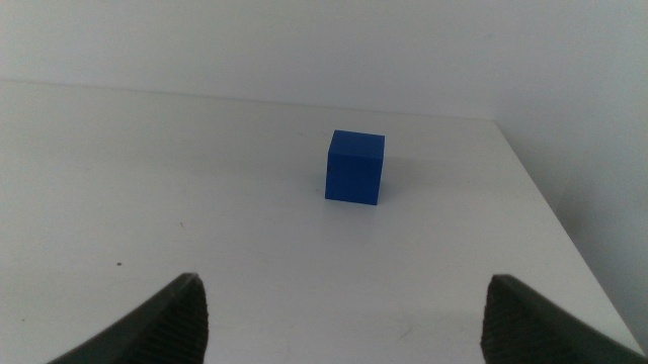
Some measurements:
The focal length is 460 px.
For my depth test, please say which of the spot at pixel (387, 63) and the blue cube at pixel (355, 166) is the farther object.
The spot at pixel (387, 63)

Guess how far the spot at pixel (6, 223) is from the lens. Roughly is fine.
Approximately 0.37 meters

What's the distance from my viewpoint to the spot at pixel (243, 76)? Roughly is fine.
Approximately 0.64 meters

